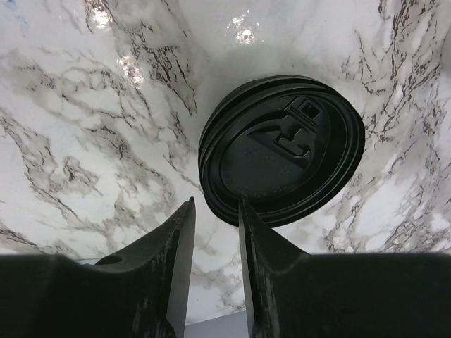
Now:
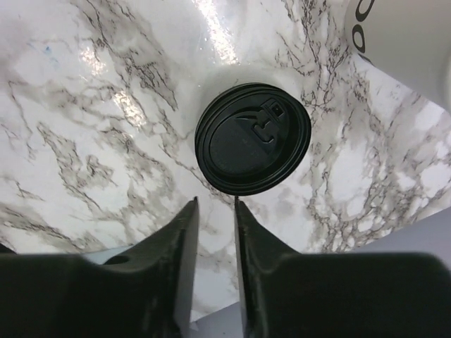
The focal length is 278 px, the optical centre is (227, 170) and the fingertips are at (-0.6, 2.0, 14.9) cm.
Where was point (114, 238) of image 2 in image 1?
[93, 249]
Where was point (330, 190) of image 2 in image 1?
[356, 224]
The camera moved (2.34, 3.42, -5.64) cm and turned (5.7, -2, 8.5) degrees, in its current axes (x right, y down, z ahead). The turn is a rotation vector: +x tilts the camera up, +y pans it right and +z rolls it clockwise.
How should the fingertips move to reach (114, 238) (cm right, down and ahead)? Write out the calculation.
In image 1: (93, 249)
Lens distortion: small
Corrected for the turn = (93, 249) rotated by (-5.7, 2, -8.5) degrees = (115, 297)
Shift in y = 297 - 238 = 59 px
Pixels from centre = 297 - 170 = 127 px
Depth = (focal length × move down - pixels from centre × move ahead) / shift = (278 × 3.42 - 127 × (-5.64)) / 59 = (950.76 - (-716.28)) / 59 = 1667.04 / 59 = 28.3 cm
Right of the camera = (x - centre x) × depth / focal length = (114 - 227) × 28.3 / 278 = -11.5 cm
Down from the camera = (y - centre y) × depth / focal length = (238 - 170) × 28.3 / 278 = 6.9 cm
Offset = (right, down, depth) - fingertips = (-11.5, 6.9, 28.3) - (-0.6, 2.0, 14.9) = (-10.9, 4.9, 13.4) cm
Between the fingers? no
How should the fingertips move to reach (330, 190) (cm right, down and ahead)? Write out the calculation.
In image 1: (356, 224)
Lens distortion: small
Corrected for the turn = (356, 224) rotated by (-5.7, 2, -8.5) degrees = (380, 233)
Shift in x = 380 - 330 = 50 px
Pixels from centre = 380 - 227 = 153 px
Depth = (focal length × move right - pixels from centre × move ahead) / shift = (278 × 2.34 - 153 × (-5.64)) / 50 = (650.52 - (-862.92)) / 50 = 1513.44 / 50 = 30.3 cm
Right of the camera = (x - centre x) × depth / focal length = (330 - 227) × 30.3 / 278 = 11.2 cm
Down from the camera = (y - centre y) × depth / focal length = (190 - 170) × 30.3 / 278 = 2.2 cm
Offset = (right, down, depth) - fingertips = (11.2, 2.2, 30.3) - (-0.6, 2.0, 14.9) = (11.8, 0.2, 15.4) cm
Between the fingers? no
